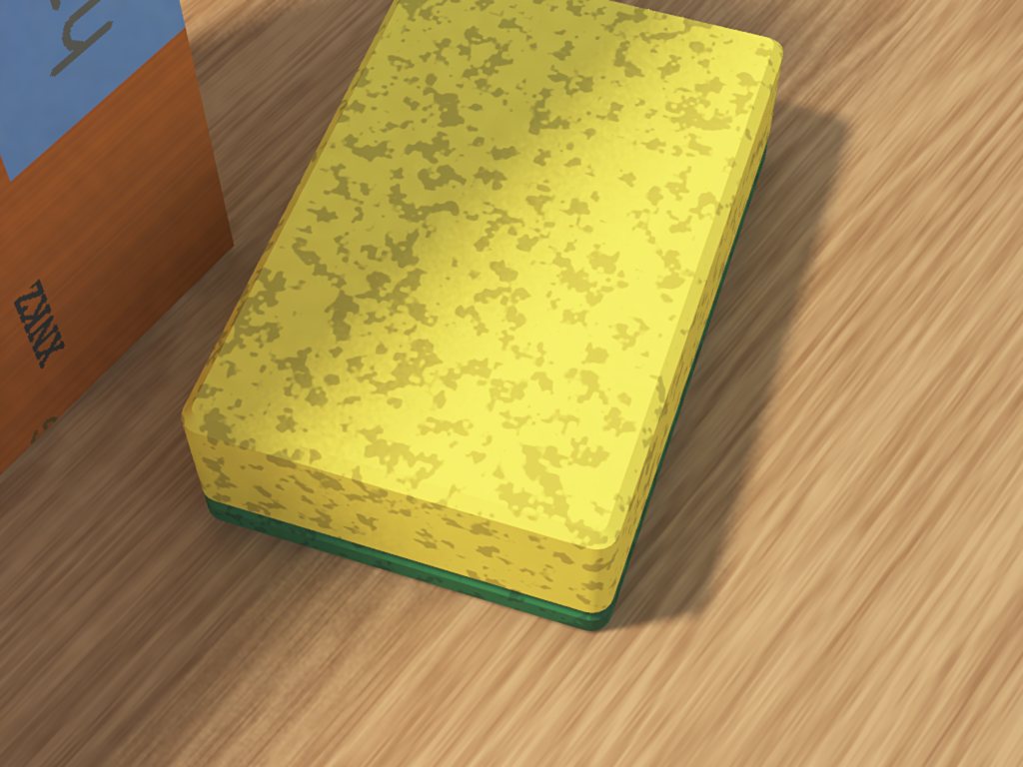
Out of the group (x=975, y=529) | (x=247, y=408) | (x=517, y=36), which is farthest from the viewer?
(x=517, y=36)

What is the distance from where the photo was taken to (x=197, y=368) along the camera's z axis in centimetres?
32.7

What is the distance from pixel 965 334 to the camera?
0.33m

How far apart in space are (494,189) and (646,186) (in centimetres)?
2.7

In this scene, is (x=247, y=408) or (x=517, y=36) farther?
(x=517, y=36)

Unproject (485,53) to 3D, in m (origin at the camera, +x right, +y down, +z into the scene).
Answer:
(-0.005, -0.061, 0.326)

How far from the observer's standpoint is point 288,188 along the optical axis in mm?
350

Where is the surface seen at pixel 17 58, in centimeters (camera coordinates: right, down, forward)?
(-7.3, -4.8, 26.1)

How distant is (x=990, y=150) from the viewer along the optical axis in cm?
35.5

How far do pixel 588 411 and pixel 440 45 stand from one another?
84mm

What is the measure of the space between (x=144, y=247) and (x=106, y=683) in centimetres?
7.7

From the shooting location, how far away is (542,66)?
324 millimetres

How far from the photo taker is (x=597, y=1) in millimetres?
333

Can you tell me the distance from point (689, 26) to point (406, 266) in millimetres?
75

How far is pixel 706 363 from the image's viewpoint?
0.33m

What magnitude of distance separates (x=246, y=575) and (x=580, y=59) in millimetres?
111

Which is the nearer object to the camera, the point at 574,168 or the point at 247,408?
the point at 247,408

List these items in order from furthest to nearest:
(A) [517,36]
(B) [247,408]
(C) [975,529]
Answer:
1. (A) [517,36]
2. (C) [975,529]
3. (B) [247,408]

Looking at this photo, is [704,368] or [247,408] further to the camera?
[704,368]

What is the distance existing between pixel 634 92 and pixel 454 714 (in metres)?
0.12

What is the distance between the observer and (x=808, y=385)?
32.4cm

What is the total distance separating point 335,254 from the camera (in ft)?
0.99

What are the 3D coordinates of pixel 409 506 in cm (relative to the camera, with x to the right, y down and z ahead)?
(-1.6, 2.0, 28.0)
